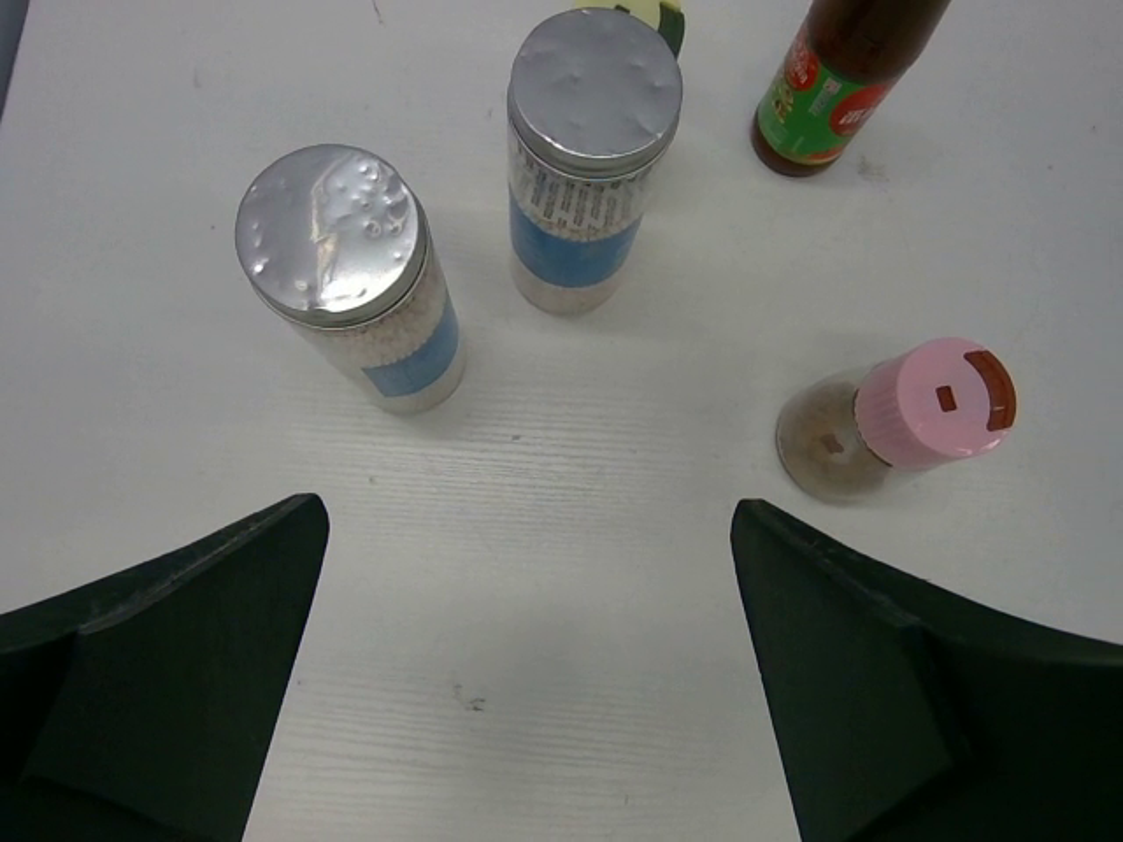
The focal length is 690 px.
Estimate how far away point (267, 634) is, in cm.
11.9
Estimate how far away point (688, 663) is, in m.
0.33
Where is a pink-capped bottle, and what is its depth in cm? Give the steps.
Pixel: (937, 404)
Opposite edges: (877, 367), (915, 473)
Size in the image = √((915 − 877)² + (473 − 367)²) = 113 px
True size ≈ 4.4 cm
Depth = focal length × true size / size in the image = 690 × 4.4 / 113 = 26.9 cm
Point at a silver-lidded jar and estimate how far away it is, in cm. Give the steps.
Pixel: (334, 241)
Opposite edges: (303, 335), (424, 215)
Size in the image = √((424 − 303)² + (335 − 215)²) = 170 px
True size ≈ 5.3 cm
Depth = focal length × true size / size in the image = 690 × 5.3 / 170 = 21.5 cm
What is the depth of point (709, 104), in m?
0.39
